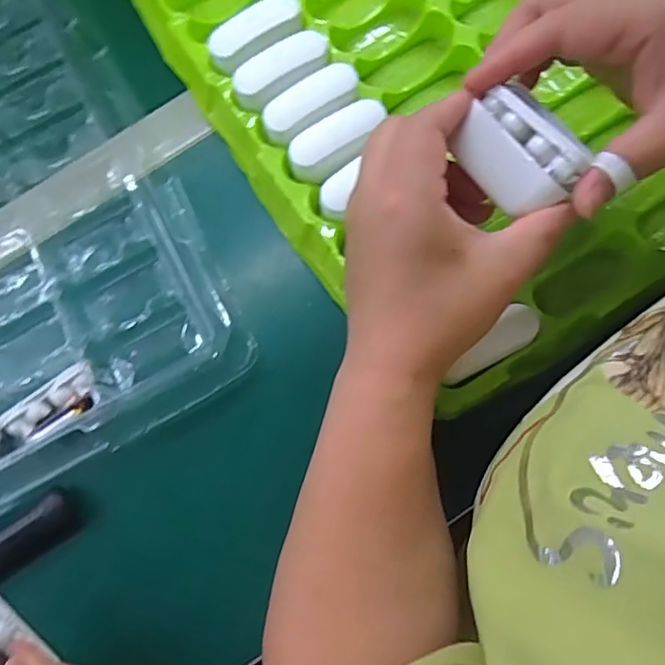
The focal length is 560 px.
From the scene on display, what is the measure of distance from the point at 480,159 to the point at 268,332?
16.1cm

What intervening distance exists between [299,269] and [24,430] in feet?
0.64

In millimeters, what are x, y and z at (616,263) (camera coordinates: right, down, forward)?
(175, -43, 345)

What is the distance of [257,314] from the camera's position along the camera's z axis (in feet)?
1.16

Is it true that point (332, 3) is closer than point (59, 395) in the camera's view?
No

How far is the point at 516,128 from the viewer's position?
26.6 cm

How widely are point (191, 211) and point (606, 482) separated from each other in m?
0.29

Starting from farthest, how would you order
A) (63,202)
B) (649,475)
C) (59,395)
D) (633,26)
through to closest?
(63,202)
(59,395)
(633,26)
(649,475)

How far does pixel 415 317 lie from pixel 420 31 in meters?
0.22

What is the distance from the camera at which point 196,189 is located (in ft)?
1.22

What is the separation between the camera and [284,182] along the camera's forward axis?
1.145 feet

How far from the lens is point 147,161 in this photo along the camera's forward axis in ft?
1.19

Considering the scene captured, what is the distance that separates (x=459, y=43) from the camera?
36.2cm

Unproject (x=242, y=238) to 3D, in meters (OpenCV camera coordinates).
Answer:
(-0.060, -0.063, 0.371)

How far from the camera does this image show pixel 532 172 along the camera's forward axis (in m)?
0.26

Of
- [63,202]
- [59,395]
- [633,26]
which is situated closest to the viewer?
[633,26]

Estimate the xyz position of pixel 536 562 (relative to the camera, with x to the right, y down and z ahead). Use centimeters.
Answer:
(7.5, 8.5, 20.6)

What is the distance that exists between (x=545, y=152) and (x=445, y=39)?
6.44 inches

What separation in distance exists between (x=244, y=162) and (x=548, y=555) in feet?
0.96

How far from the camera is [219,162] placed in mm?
381

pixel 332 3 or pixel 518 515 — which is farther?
pixel 332 3

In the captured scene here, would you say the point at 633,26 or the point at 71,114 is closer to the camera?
the point at 633,26

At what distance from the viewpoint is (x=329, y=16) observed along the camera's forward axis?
0.40m
